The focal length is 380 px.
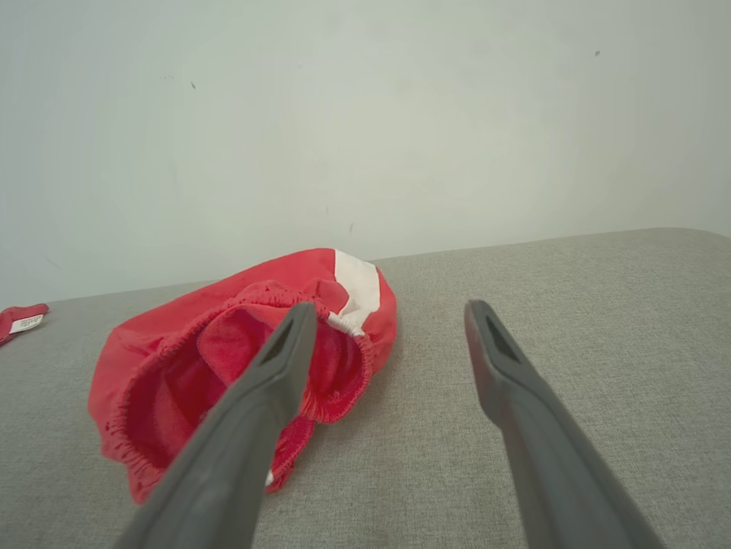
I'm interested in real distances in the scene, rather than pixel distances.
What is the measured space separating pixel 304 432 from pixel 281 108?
51.1 centimetres

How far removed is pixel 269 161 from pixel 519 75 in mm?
388

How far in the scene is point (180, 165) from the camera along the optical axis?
0.638m

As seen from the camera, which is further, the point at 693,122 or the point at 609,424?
the point at 693,122

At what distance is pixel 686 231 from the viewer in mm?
431

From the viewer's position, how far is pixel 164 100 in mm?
603

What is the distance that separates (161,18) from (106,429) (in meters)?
0.596

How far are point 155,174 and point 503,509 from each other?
0.690 metres

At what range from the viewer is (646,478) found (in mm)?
160

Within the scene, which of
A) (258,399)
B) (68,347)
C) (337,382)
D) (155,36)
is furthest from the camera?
(155,36)

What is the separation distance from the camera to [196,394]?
0.192 metres

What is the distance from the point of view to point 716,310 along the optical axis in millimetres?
260

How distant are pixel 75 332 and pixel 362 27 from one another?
51.7 centimetres

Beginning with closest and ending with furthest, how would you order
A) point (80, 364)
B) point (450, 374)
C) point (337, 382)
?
point (337, 382), point (450, 374), point (80, 364)

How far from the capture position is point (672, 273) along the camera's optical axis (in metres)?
0.323

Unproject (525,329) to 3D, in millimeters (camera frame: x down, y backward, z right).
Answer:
(43, -277, 125)

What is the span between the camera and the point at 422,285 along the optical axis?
14.75 inches

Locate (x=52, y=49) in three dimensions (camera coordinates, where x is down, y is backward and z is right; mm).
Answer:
(-332, -600, -463)

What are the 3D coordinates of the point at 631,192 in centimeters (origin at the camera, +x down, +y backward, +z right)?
(-12.9, -54.6, 41.4)

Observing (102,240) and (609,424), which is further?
(102,240)

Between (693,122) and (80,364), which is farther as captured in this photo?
(693,122)

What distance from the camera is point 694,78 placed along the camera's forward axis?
47.8 centimetres

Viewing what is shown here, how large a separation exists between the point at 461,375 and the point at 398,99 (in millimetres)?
443
